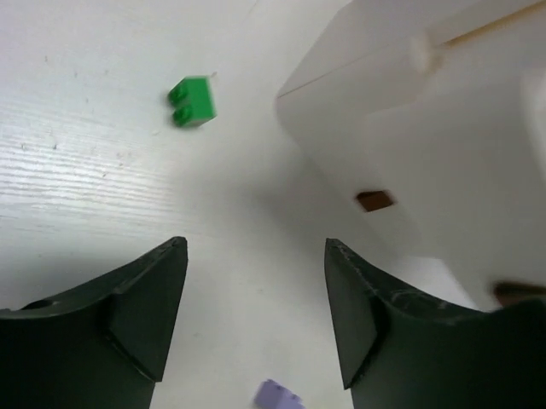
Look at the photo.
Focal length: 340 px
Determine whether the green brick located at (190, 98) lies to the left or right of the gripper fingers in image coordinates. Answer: left
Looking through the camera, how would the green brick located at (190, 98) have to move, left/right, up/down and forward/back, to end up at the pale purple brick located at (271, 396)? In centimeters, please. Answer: 6.2 to the right, then 25.4 down, then 4.8 forward
